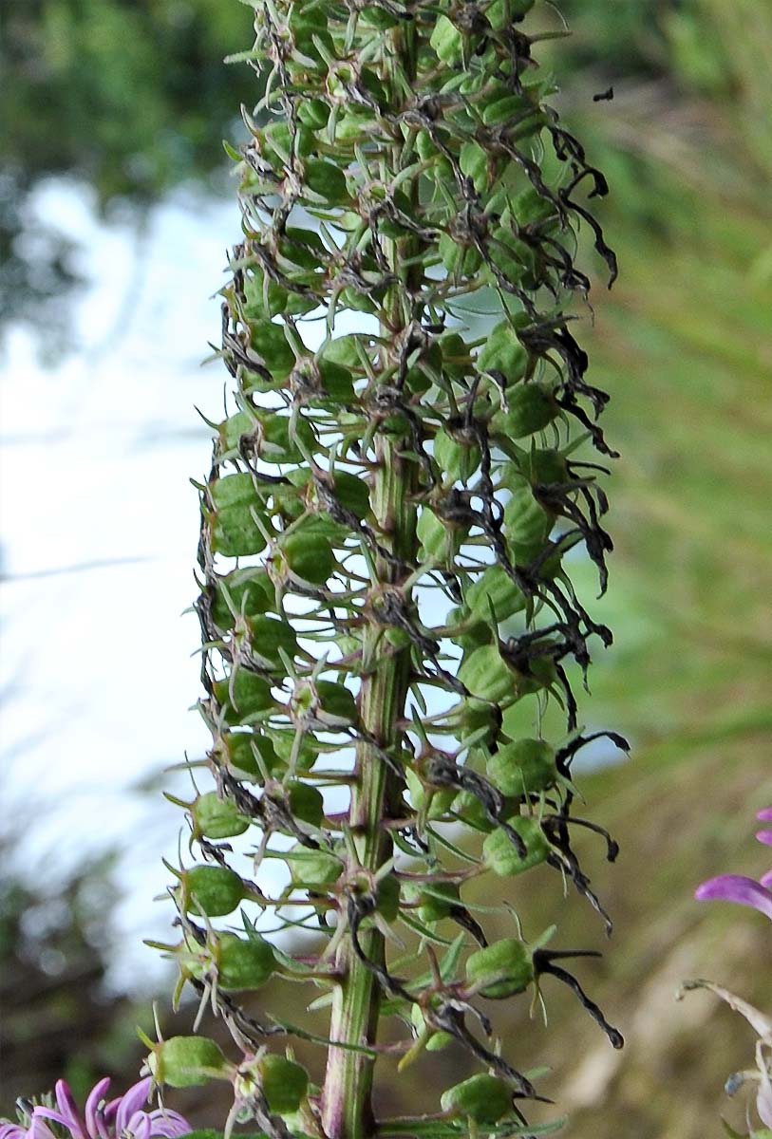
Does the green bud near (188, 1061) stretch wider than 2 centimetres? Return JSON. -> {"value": false}
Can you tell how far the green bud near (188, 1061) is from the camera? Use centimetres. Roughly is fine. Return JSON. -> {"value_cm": 23}
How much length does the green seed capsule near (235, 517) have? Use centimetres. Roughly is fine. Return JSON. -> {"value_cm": 1}
